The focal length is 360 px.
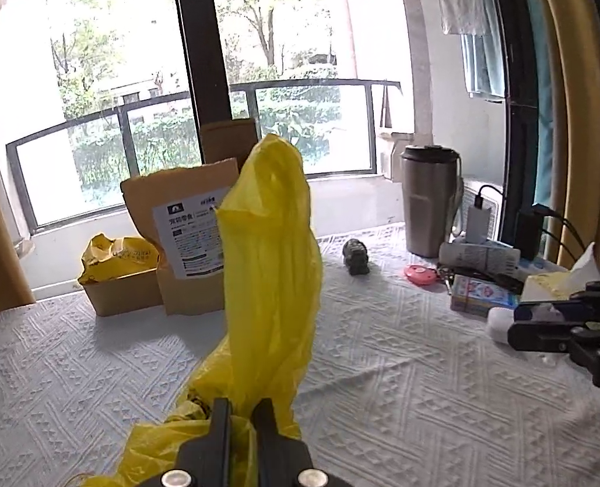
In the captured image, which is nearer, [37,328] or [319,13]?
[37,328]

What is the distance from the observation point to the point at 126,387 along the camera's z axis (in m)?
0.308

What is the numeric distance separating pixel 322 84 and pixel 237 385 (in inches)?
91.82

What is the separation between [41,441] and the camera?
230mm

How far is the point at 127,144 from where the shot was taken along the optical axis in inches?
76.30

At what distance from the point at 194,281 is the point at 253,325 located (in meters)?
0.333

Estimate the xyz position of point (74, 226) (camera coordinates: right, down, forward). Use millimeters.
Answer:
(-1371, -160, 1910)

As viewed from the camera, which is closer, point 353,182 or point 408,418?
point 408,418

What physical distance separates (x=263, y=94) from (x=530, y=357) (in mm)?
2112

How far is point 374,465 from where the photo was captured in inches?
8.78

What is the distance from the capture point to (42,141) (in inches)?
69.51

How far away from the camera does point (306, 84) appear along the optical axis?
7.035 ft

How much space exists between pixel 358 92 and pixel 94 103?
1.652 m

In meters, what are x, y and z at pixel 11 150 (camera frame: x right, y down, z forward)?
(-1.732, -0.705, 1.667)

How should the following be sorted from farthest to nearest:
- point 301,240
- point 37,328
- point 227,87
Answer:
point 227,87 → point 37,328 → point 301,240

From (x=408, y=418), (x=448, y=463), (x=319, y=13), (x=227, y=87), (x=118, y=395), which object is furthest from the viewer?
(x=319, y=13)

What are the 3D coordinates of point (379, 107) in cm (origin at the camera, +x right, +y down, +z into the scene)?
(55.3, -92.2, 225.5)

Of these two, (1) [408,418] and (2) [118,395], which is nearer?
(1) [408,418]

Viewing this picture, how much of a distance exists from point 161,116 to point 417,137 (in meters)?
1.556

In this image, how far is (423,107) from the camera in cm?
208.7

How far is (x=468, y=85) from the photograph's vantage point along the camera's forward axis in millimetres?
1604

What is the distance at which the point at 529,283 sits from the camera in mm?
362

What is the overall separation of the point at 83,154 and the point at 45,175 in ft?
0.939
